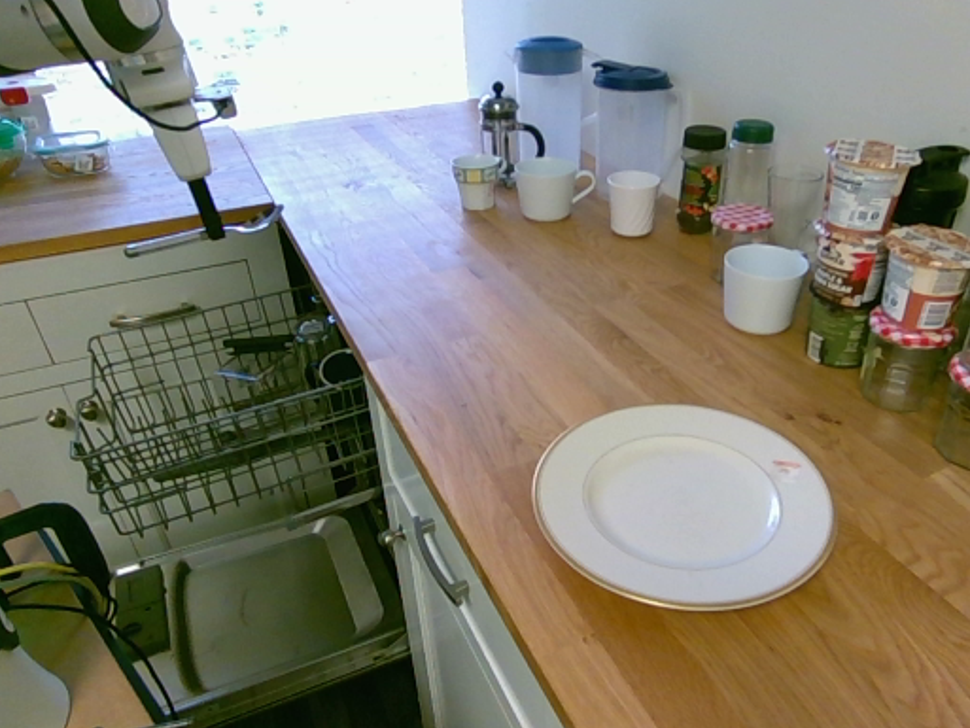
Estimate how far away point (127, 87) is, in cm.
75.3
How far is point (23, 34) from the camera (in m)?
0.67
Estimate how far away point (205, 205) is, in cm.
88.9
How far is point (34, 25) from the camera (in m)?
0.66
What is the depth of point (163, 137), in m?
0.77
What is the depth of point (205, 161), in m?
0.79
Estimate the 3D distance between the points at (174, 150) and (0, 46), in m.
0.16
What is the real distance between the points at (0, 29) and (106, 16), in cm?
9.5
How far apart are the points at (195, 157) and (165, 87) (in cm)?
7.3
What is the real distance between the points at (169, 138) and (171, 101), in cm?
3.9
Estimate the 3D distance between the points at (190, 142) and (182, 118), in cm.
2.5
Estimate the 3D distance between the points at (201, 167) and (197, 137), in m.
0.03
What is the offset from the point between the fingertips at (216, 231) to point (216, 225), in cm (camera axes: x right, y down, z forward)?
0.6, -0.5, -1.3
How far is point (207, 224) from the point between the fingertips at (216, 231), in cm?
2.1
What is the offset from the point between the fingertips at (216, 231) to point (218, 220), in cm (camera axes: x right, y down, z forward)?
1.0, -1.1, -1.6
